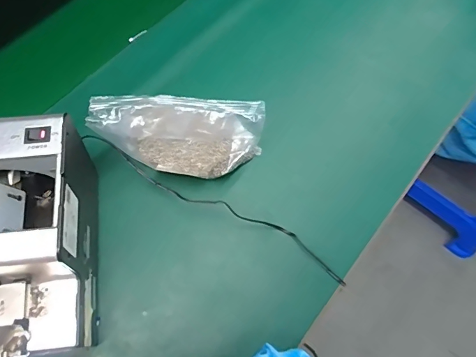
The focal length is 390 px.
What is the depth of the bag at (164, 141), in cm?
42.7
